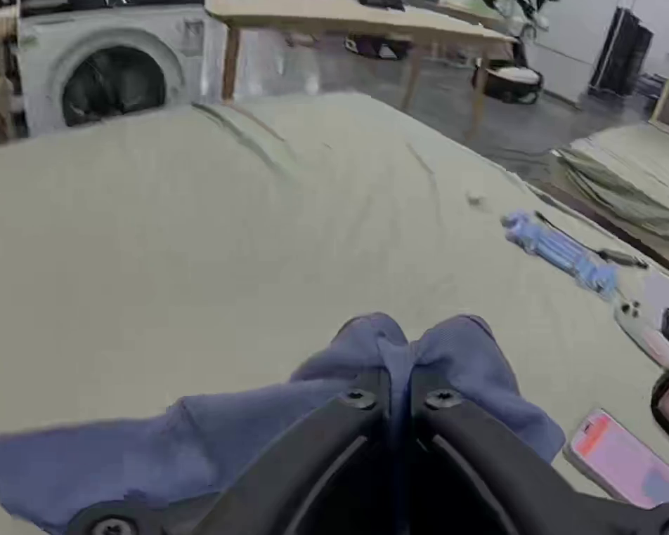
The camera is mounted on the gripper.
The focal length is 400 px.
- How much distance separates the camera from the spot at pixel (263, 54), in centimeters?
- 353.6 cm
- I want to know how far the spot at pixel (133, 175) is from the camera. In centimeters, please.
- 59.3 cm
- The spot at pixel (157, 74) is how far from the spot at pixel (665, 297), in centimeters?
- 141.6 cm
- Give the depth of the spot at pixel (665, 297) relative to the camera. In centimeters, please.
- 50.8 cm
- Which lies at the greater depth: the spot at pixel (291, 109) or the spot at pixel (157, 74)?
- the spot at pixel (157, 74)
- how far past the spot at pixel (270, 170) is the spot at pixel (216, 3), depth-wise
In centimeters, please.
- 51.4 cm
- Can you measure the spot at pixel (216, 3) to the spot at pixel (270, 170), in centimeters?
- 96.6 cm
